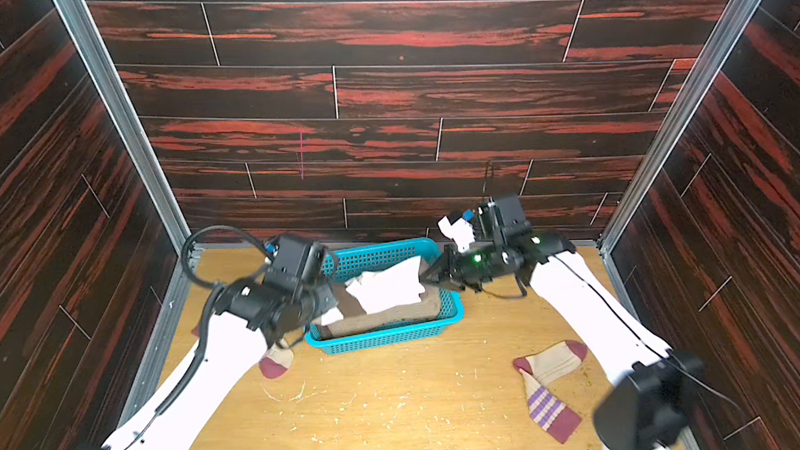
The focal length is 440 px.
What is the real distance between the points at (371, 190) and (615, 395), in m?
0.748
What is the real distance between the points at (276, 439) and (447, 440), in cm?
34.7
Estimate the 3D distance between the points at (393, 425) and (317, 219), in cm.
57.8
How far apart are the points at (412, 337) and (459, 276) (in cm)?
30.0
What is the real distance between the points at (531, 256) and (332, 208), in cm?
66.1
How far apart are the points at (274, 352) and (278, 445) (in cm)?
21.0
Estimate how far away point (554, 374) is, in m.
0.974
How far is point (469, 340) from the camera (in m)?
1.036
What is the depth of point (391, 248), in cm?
109.1
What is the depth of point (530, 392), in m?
0.928
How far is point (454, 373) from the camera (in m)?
0.980
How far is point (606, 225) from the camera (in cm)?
120.9
